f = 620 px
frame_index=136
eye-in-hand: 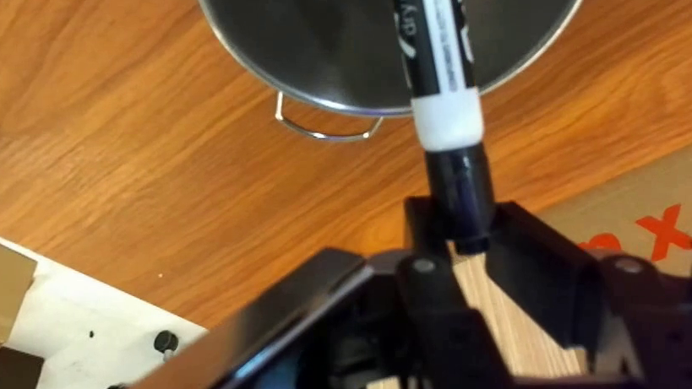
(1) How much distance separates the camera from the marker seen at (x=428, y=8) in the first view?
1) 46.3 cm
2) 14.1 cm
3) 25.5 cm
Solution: 2)
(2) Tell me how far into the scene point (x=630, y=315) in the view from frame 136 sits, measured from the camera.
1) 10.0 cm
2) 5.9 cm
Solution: 1)
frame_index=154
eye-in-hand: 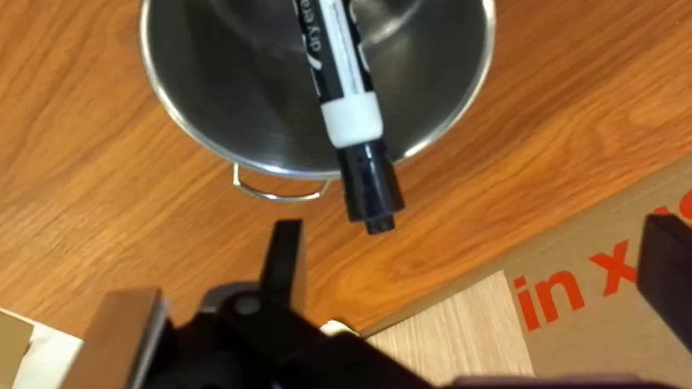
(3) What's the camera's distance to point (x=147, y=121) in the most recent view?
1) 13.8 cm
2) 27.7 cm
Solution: 2)
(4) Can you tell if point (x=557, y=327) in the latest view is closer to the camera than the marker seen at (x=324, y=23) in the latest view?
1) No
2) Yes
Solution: 1)
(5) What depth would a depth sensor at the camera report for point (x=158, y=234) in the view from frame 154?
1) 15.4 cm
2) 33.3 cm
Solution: 2)
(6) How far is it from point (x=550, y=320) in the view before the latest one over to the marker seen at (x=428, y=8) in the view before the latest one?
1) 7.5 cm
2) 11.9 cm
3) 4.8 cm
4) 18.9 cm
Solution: 1)
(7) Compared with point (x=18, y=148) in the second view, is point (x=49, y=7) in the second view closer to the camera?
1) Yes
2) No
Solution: 1)
